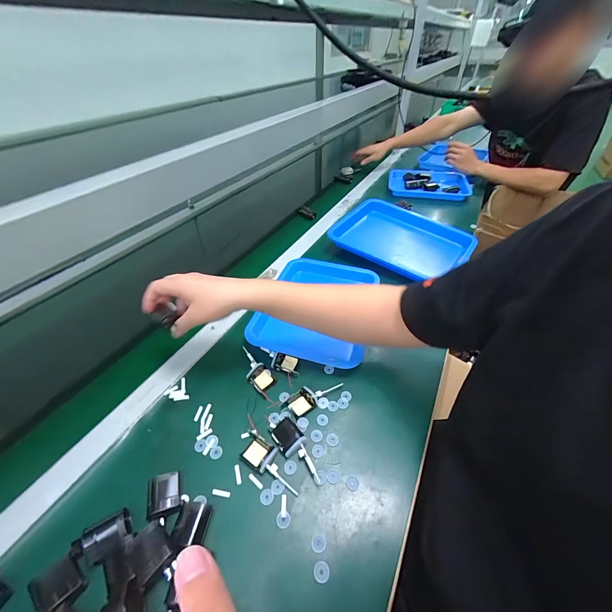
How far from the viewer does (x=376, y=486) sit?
1.188 ft

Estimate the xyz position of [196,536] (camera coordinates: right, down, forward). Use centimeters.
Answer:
(-12.4, 26.2, 31.3)

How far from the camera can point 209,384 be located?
1.555 feet

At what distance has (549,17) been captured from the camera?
735 mm

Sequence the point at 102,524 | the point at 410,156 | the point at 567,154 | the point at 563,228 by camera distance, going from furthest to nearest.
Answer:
the point at 410,156
the point at 567,154
the point at 102,524
the point at 563,228

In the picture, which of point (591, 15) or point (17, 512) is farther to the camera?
point (591, 15)

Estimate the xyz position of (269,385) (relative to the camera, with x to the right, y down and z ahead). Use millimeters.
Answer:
(-62, 135, 469)

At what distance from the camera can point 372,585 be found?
11.71 inches

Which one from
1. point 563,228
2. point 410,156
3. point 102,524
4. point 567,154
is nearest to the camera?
point 563,228

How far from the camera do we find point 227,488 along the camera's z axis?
363mm

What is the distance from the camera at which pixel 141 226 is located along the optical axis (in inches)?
34.59

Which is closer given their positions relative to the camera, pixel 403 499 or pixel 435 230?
pixel 403 499

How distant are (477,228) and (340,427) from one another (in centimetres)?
70.7

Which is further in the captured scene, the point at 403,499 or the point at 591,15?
the point at 591,15

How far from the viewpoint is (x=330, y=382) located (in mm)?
474

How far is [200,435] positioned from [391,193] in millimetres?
959

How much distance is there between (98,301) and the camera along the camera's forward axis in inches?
36.03

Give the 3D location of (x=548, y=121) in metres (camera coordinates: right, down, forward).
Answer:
(0.812, -0.618, 0.923)

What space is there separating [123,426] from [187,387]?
103mm

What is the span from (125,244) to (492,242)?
1.106 m

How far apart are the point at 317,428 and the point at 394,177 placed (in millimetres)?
1044

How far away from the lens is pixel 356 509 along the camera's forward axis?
344 mm

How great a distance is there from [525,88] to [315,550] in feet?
4.469
